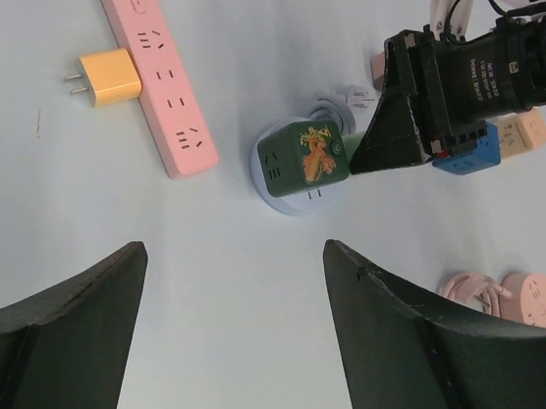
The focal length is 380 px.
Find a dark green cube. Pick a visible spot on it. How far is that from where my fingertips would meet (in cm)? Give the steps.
Where the fingertips would meet: at (233, 250), depth ≈ 14.9 cm
Dark green cube: at (303, 158), depth ≈ 31.5 cm
Ahead = object depth - fingertip depth = 31.5 - 14.9 = 16.6 cm
Right of the fingertips ≈ 5.6 cm
Down from the fingertips ≈ -5.6 cm
Distance = sqrt(ahead^2 + right^2 + down^2) = sqrt(16.6^2 + 5.6^2 + (-5.6)^2) = 18.4 cm
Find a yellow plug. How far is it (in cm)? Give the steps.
Pixel: (111, 75)
Edges: (96, 53), (109, 104)
Size in the image = sqrt((109 - 96)^2 + (104 - 53)^2) = 53 px
Real size ≈ 4.4 cm
Depth = focal length * real size / size in the image = 380 * 4.4 / 53 = 31.5 cm
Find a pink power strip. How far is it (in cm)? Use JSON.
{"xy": [172, 111], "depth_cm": 34.1}
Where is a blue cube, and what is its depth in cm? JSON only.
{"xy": [484, 157], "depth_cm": 49.3}
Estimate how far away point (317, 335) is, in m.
0.389
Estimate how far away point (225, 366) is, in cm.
34.1
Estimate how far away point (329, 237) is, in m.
0.422
